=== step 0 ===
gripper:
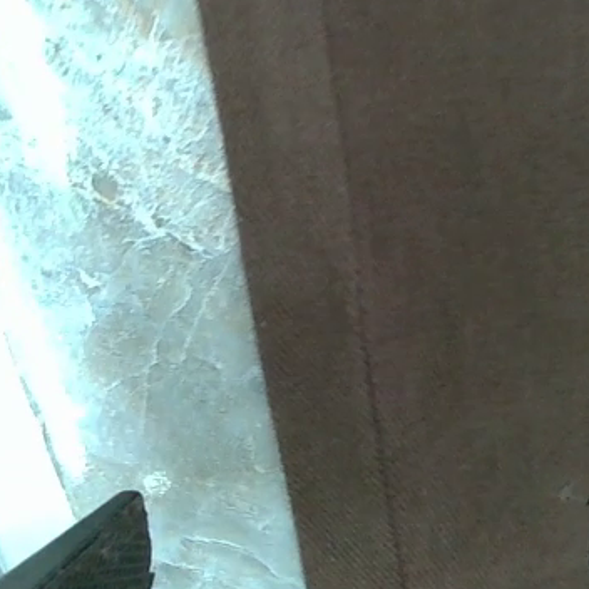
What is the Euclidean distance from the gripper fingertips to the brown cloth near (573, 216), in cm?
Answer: About 7.1 cm
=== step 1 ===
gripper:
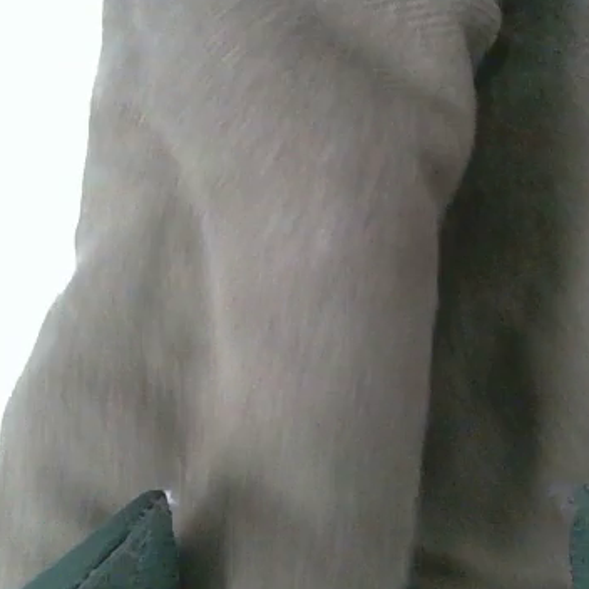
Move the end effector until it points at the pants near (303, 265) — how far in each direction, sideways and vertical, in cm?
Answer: Left by 1.0 cm, up by 3.2 cm
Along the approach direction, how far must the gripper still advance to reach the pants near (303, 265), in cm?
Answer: About 2.1 cm
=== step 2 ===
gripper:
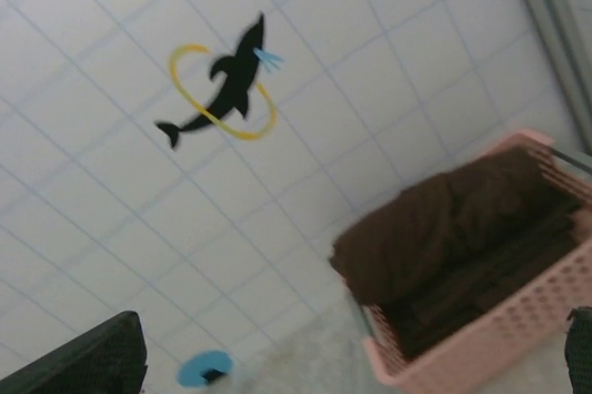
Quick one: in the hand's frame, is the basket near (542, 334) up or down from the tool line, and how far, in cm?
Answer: Down by 24.8 cm
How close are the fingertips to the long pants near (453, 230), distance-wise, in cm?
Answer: About 41.0 cm
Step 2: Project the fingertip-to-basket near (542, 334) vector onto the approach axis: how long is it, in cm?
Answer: About 23.9 cm
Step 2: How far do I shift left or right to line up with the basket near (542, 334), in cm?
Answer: Right by 18.6 cm
